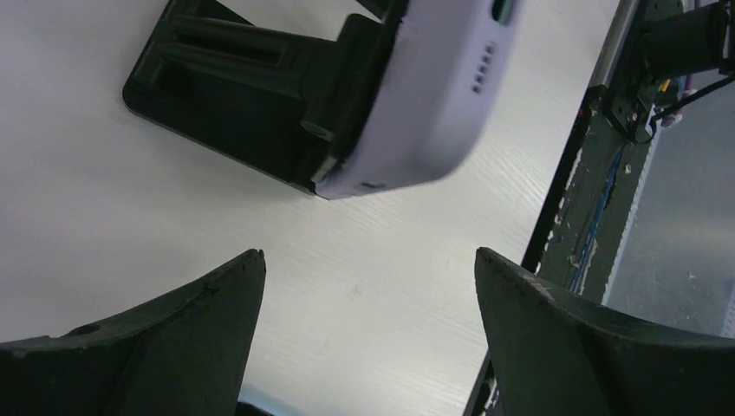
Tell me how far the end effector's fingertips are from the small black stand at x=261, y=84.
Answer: The small black stand at x=261, y=84 sits 0.080 metres from the gripper's fingertips.
